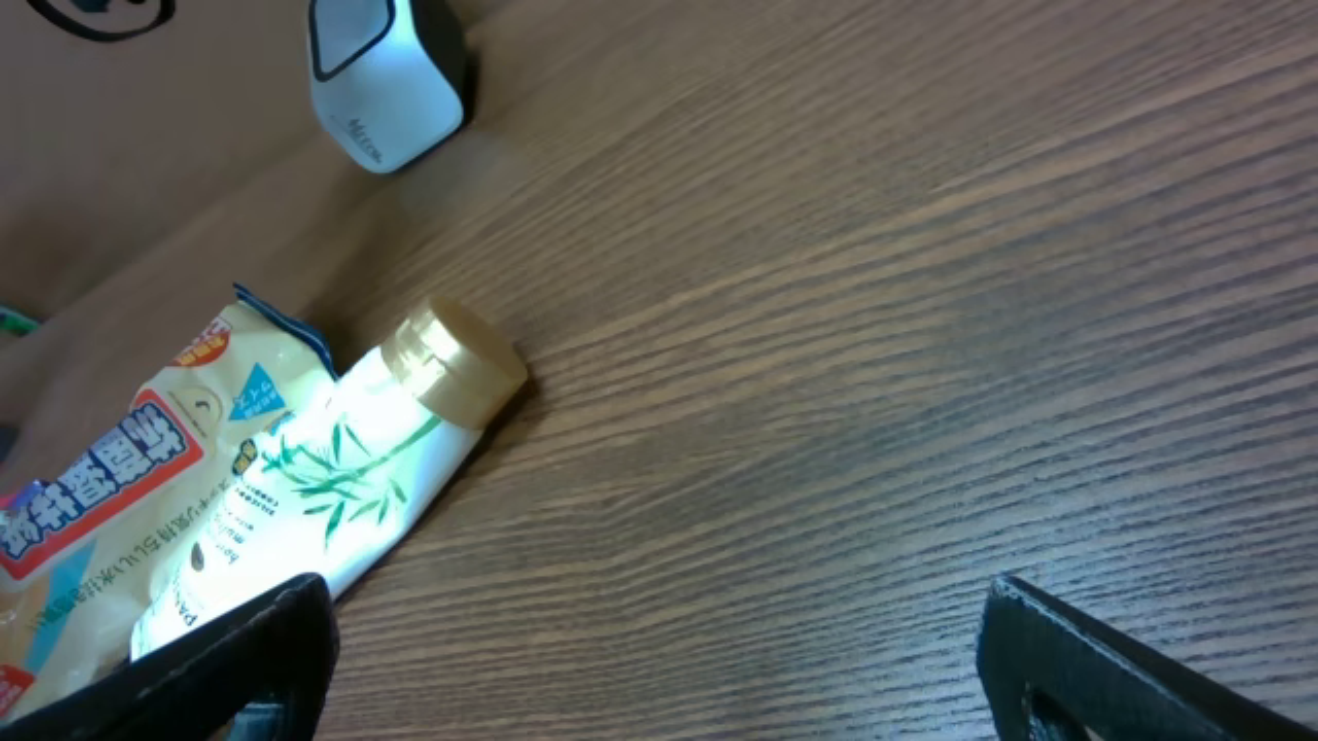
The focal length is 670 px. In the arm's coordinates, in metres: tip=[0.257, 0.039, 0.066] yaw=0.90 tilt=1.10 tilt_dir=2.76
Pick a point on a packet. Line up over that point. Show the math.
Packet: pixel (97, 523)
Where the gripper would land: (826, 693)
Error right in the picture ~ -0.307 m
Error up in the picture ~ 0.081 m
Picture right, in the arm's axes = (cos(yaw), sin(yaw)) = (cos(0.90), sin(0.90)) = (0.622, 0.783)
Picture up, in the arm's axes = (-sin(yaw), cos(yaw)) = (-0.783, 0.622)
Move = error right * picture right + error up * picture up = -0.307 * (0.622, 0.783) + 0.081 * (-0.783, 0.622) = (-0.254, -0.190) m
Goal = tip + move = (0.257, 0.039) + (-0.254, -0.190) = (0.003, -0.151) m
Distance to move = sqrt((-0.254)**2 + (-0.190)**2) = 0.317 m
Lined up before moving (within 0.02 m)? 0.317 >= 0.02, so no
